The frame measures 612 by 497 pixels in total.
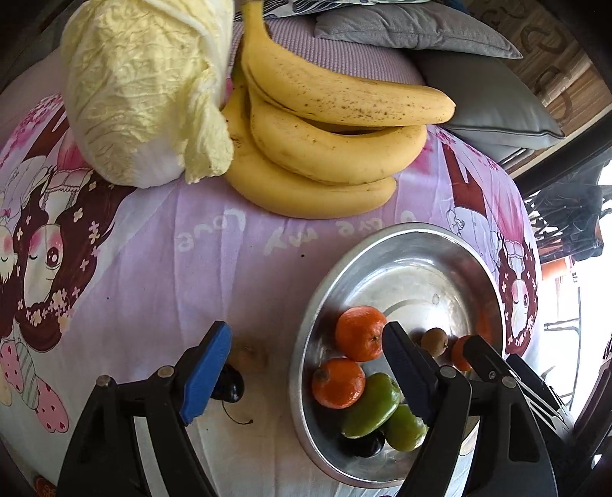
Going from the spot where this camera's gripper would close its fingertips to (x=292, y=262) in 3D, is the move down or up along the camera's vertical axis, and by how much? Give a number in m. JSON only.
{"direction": "up", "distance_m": 0.035}

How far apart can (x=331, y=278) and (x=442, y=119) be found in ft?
0.53

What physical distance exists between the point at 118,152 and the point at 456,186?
34.8 centimetres

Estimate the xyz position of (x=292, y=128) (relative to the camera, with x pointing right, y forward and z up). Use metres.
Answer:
(-0.008, 0.130, 0.085)

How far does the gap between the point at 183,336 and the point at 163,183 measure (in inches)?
4.61

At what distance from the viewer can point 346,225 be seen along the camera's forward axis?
0.649ft

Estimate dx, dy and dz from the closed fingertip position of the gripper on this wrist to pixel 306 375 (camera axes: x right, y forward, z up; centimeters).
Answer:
(0.1, 1.0, -3.8)

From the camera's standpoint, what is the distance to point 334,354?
0.16m

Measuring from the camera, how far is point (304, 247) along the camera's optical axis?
182mm

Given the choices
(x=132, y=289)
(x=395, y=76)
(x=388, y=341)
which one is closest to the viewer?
(x=388, y=341)

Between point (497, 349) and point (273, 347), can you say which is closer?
point (273, 347)

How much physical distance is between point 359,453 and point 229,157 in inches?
8.80

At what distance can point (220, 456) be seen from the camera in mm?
125

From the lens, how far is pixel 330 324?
0.531ft

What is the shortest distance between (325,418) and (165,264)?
6.52 inches

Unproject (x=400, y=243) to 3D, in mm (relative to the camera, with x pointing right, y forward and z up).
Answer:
(76, 176, 16)

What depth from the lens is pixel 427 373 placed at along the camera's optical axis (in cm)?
7.0

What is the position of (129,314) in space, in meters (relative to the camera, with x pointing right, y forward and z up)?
(-0.131, 0.135, -0.038)

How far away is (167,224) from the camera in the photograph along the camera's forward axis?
15.7cm

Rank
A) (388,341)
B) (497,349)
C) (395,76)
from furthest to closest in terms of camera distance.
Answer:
(395,76)
(497,349)
(388,341)

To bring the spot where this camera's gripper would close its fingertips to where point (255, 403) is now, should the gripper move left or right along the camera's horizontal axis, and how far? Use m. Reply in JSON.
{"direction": "left", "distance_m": 0.035}

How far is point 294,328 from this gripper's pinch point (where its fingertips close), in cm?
3.8

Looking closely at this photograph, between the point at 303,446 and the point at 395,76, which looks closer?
the point at 303,446

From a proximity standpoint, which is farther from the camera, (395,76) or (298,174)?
(395,76)

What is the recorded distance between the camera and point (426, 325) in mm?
194

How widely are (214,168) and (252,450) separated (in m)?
0.19

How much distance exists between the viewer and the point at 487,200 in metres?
0.27
